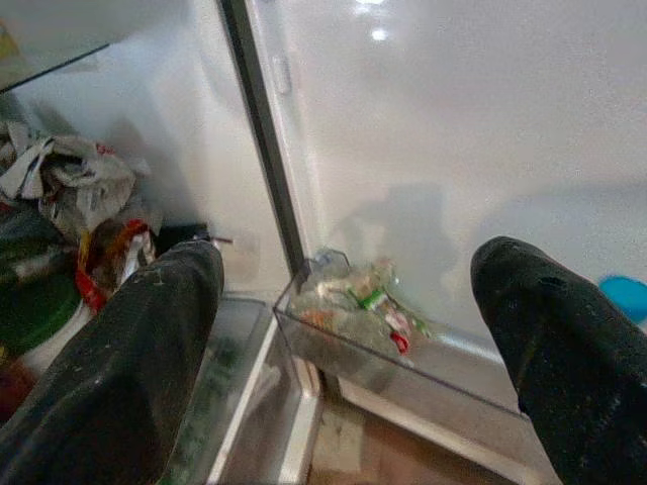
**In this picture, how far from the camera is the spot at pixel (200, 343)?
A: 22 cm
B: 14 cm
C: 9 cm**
C

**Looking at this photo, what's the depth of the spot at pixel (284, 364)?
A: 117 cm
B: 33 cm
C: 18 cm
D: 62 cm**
D

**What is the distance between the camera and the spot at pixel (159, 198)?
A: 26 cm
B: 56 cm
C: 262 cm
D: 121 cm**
B

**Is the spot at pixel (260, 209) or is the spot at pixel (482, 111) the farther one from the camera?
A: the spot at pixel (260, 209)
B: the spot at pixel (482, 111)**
A

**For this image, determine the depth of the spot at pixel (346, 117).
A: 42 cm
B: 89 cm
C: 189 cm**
A

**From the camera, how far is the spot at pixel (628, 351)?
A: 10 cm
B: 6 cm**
B

